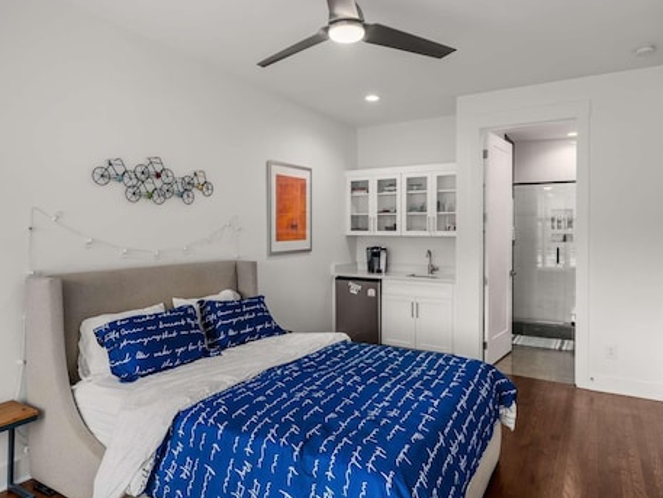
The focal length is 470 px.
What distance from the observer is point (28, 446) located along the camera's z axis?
263 cm

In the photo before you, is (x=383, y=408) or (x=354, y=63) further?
(x=354, y=63)

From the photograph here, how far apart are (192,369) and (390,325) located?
286 cm

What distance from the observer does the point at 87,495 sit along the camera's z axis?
234cm

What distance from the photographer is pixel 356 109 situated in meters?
5.11

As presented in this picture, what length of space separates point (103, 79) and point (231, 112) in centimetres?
117

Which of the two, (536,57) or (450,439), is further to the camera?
(536,57)

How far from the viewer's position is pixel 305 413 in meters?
2.02

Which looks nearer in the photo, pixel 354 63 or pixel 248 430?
pixel 248 430

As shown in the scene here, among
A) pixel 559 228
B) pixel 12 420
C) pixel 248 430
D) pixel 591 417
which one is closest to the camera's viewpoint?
pixel 248 430

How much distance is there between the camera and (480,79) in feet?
13.3

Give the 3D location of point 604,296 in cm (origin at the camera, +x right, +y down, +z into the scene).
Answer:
(235, 41, 402)

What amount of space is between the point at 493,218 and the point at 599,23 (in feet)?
6.98

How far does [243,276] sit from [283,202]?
103 centimetres

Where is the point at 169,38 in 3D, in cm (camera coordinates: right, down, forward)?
(-113, -147, 327)

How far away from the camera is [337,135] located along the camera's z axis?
18.2 ft

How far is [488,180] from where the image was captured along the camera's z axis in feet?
15.1

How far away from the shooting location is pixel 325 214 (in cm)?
532

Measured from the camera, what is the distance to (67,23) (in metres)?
2.81

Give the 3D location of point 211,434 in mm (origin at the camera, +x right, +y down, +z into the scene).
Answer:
(-499, 770, 1951)

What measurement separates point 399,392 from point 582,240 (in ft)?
8.93

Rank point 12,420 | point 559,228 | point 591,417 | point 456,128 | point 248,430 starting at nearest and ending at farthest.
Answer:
point 248,430 → point 12,420 → point 591,417 → point 456,128 → point 559,228

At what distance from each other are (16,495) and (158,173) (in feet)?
6.87
